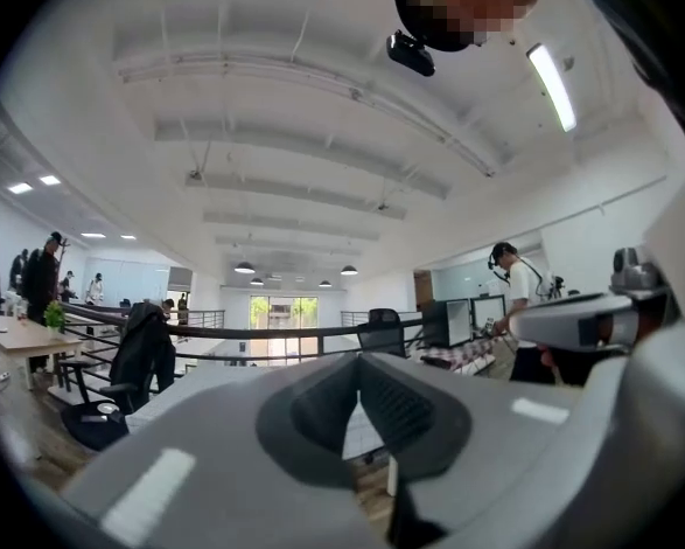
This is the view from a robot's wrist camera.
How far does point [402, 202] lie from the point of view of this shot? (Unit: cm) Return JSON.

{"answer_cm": 389.2}

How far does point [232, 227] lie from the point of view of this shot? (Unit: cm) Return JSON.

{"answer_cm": 442.2}

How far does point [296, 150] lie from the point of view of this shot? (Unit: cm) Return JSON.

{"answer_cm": 230.0}

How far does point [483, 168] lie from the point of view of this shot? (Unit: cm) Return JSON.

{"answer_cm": 222.1}

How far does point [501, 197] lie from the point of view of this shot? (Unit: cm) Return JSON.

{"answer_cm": 228.0}

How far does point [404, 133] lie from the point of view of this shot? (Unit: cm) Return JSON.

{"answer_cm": 207.6}

